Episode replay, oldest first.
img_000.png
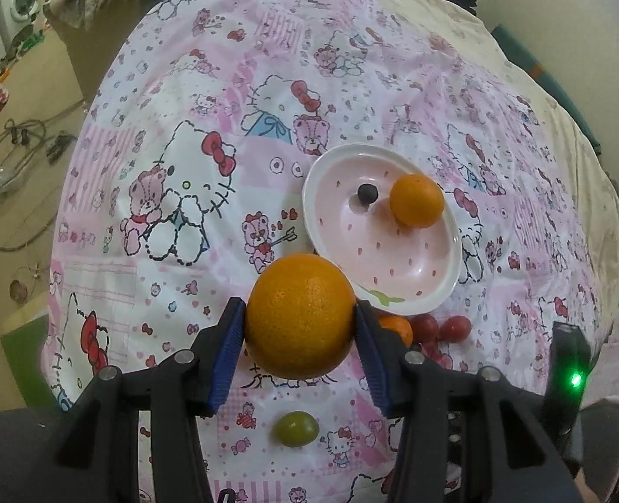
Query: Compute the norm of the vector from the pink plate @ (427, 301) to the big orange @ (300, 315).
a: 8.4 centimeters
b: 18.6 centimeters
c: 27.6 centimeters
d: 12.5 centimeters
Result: b
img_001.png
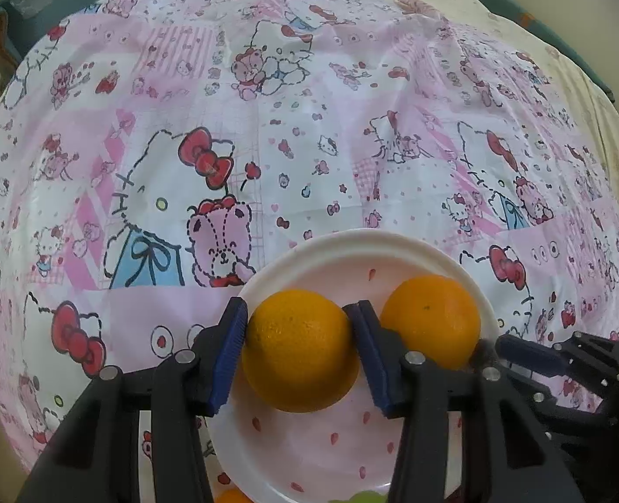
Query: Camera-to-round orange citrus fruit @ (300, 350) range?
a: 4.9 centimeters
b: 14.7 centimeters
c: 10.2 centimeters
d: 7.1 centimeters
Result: c
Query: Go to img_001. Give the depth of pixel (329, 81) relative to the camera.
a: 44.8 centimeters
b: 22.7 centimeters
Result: b
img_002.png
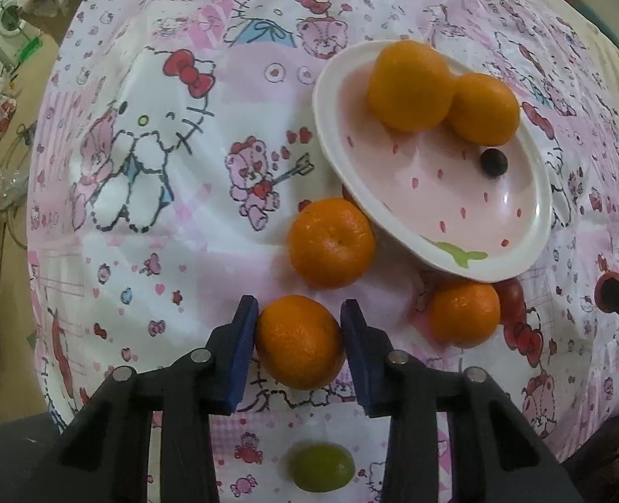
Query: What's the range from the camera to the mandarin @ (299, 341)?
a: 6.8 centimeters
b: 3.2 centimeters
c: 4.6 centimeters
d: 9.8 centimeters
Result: d
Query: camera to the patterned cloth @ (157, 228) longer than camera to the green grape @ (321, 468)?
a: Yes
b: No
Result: a
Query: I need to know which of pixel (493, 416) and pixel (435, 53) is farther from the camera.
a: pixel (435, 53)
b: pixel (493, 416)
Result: a
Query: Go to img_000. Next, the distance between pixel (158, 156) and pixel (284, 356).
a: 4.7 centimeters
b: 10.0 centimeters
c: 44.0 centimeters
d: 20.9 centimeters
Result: d
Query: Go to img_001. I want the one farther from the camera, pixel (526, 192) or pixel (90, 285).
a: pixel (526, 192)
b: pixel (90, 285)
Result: a
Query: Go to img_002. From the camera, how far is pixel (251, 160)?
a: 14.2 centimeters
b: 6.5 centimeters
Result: a
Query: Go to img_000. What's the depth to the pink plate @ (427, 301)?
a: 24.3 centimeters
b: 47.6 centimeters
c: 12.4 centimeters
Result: a
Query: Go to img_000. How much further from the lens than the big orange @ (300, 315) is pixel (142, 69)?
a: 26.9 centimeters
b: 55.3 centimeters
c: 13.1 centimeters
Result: c
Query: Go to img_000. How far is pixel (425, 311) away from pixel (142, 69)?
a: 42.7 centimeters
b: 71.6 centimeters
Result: a
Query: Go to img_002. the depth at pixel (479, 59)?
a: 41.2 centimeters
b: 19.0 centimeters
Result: b
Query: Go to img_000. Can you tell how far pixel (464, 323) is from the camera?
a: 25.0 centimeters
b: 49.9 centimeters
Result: a
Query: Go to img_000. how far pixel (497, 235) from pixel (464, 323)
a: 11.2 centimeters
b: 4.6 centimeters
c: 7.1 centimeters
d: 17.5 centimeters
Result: d
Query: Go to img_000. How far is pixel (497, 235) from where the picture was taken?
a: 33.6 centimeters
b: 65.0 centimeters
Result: a
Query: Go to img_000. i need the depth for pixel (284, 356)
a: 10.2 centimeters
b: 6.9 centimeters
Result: a
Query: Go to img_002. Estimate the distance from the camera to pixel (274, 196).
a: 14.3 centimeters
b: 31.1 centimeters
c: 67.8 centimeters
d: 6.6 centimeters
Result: a
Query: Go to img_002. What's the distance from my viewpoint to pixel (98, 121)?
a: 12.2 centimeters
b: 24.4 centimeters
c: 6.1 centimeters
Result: a
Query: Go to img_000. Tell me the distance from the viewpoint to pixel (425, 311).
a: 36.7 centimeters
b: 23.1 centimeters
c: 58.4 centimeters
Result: b
